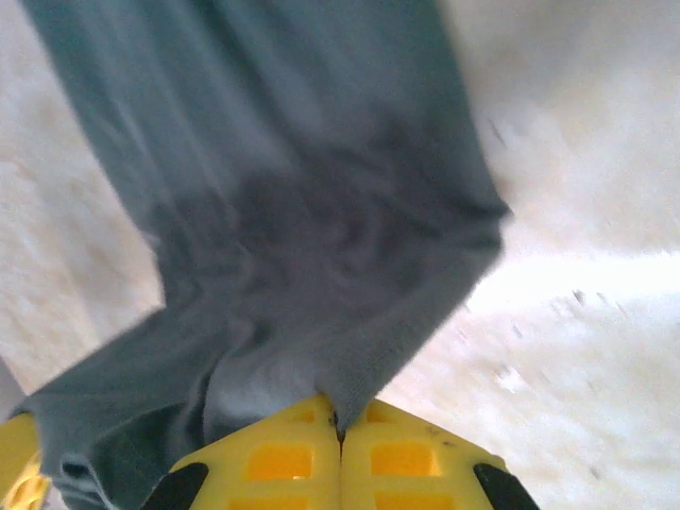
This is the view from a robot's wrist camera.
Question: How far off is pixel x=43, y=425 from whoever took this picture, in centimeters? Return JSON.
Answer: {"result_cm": 18.2}

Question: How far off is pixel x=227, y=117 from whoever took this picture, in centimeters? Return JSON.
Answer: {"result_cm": 20.9}

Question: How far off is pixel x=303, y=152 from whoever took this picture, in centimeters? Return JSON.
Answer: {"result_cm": 19.7}

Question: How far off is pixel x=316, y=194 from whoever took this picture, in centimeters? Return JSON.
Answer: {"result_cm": 20.4}

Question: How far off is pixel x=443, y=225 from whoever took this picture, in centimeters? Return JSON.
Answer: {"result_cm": 17.9}

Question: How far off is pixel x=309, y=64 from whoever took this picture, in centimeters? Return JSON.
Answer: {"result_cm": 17.6}

